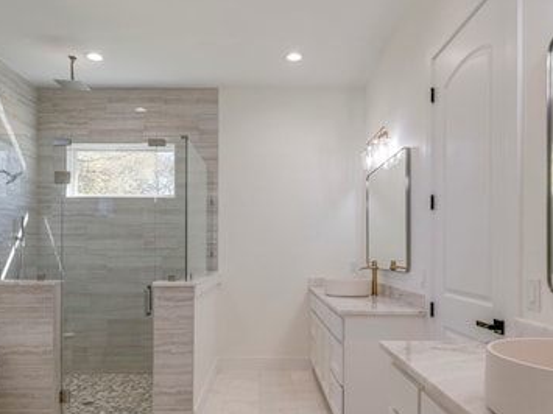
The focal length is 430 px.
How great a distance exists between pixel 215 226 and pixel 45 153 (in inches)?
70.7

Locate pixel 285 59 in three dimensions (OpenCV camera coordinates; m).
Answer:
(0.07, -1.25, 3.92)

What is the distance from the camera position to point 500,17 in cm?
192

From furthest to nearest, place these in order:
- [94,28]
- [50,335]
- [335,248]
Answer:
[335,248] > [94,28] > [50,335]

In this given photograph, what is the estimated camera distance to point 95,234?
10.9ft

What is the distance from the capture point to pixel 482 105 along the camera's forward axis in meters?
2.04

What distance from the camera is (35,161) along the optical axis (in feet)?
14.1

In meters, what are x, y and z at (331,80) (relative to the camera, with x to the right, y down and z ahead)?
(0.52, -1.20, 4.36)

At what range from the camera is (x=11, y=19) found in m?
3.27

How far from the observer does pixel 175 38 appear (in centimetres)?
352

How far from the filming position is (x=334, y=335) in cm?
294

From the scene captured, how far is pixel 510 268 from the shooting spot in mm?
1724

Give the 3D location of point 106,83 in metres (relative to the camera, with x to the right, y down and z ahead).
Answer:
(-1.68, -1.20, 4.39)

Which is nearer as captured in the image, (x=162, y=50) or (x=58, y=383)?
(x=58, y=383)

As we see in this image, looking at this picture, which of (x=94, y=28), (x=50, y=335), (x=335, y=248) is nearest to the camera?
(x=50, y=335)

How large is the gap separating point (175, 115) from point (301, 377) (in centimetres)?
288

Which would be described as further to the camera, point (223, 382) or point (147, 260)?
point (223, 382)

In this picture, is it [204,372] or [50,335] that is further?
[204,372]

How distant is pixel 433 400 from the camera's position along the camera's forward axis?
1.18m

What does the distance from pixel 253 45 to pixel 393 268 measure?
2086 millimetres

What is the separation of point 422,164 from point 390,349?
149cm

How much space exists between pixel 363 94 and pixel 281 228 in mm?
1586

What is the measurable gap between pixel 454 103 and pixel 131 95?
3.26 m
